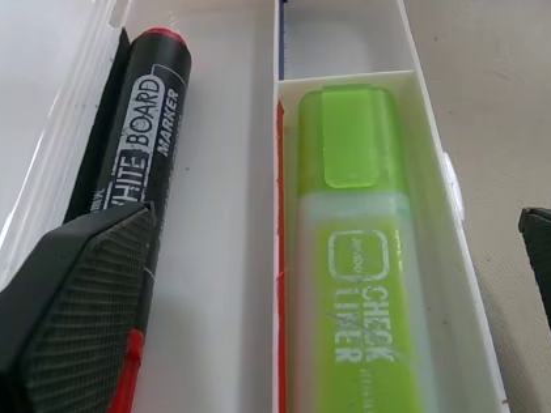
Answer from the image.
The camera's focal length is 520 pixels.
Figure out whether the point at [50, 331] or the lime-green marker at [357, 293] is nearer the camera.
the point at [50, 331]
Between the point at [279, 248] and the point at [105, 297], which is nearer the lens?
the point at [105, 297]
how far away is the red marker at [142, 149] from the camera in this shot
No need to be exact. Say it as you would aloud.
five inches
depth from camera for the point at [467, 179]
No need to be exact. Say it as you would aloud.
five inches
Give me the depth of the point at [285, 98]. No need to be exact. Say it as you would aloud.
five inches
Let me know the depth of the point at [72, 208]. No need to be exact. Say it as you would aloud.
five inches
